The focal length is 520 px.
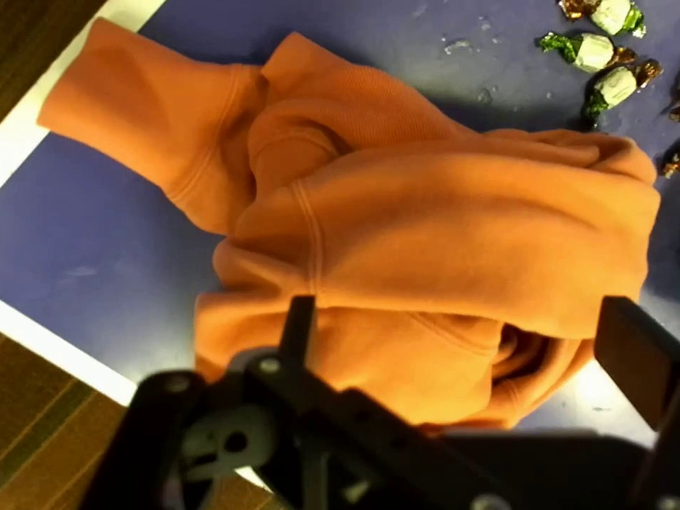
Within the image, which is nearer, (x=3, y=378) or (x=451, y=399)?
(x=451, y=399)

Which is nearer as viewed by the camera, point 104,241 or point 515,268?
point 515,268

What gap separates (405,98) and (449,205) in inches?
3.33

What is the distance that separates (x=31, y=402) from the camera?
1.259 m

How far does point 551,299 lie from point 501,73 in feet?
0.555

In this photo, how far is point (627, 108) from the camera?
34.6 cm

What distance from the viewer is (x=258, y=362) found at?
116mm

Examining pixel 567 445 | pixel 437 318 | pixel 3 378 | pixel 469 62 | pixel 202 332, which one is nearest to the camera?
pixel 567 445

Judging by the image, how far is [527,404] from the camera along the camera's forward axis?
26.4cm

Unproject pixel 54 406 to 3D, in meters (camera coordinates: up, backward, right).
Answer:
(-0.366, -1.273, -0.686)

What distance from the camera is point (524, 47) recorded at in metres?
0.321

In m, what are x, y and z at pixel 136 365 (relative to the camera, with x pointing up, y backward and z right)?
(-0.079, -0.373, -0.144)

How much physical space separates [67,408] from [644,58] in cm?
136.9

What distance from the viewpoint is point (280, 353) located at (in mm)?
122

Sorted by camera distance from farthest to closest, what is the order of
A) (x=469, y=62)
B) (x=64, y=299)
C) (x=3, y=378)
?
1. (x=3, y=378)
2. (x=64, y=299)
3. (x=469, y=62)

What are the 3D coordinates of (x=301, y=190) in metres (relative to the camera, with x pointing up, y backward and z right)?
(0.028, -0.222, -0.016)

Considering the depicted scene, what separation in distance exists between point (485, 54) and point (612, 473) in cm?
28.8

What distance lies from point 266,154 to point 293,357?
16.9 cm

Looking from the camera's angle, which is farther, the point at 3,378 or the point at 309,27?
the point at 3,378

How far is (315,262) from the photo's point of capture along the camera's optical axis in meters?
0.199

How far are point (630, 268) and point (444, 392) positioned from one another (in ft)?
0.460

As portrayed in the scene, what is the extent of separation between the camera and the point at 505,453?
0.295 feet

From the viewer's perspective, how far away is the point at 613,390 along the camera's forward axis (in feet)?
1.470
